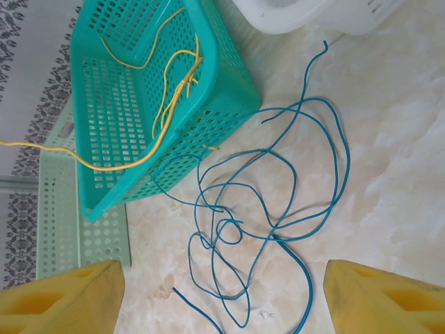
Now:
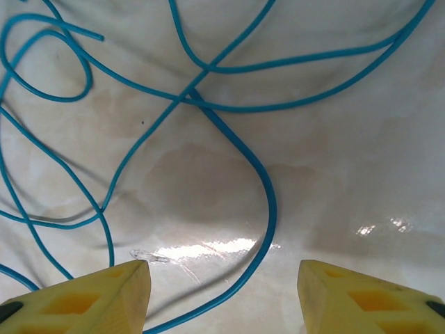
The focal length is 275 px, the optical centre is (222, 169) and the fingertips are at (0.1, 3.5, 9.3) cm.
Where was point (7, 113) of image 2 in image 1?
[216, 251]
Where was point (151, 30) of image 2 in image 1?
[258, 216]
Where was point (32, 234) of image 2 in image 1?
[223, 304]
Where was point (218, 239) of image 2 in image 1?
[293, 302]
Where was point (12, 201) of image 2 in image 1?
[216, 289]
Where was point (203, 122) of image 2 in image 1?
[278, 247]
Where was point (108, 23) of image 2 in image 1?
[245, 216]
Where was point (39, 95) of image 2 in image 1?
[226, 243]
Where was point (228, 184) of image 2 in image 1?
[292, 273]
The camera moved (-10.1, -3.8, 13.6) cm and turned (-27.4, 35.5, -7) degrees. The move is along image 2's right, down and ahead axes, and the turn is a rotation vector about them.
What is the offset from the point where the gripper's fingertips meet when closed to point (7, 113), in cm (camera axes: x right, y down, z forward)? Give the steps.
Match in image 1: (216, 251)
Lens distortion: too large to triangulate
Estimated depth ≈ 11.3 cm
Right of the camera ≈ -9.0 cm
Down from the camera ≈ -2.4 cm
From the fingertips = (right, down, depth) - fingertips = (-9.0, -2.4, 11.3) - (0.1, 3.5, 9.3) = (-9.1, -5.9, 2.0) cm
Would the fingertips close on that exact spot? no
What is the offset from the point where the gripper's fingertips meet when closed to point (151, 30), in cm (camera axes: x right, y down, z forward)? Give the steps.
Match in image 1: (258, 216)
Lens distortion: small
With the camera's turn undone = (258, 216) rotated by (27.4, -35.5, 7) degrees = (72, 66)
Shift in x = 72 - 151 = -79 px
Pixels from centre = 72 - 222 = -150 px
Depth = (focal length × move right - pixels from centre × move ahead) / shift = (275 × (-10.1) - (-150) × 13.6) / (-79) = (-2777.5 - (-2040)) / (-79) = -737.5 / (-79) = 9.3 cm
Right of the camera = (x - centre x) × depth / focal length = (151 - 222) × 9.3 / 275 = -2.4 cm
Down from the camera = (y - centre y) × depth / focal length = (30 - 169) × 9.3 / 275 = -4.7 cm
From the fingertips = (right, down, depth) - fingertips = (-2.4, -4.7, 9.3) - (0.1, 3.5, 9.3) = (-2.5, -8.2, 0.0) cm
Would the fingertips close on that exact spot? no
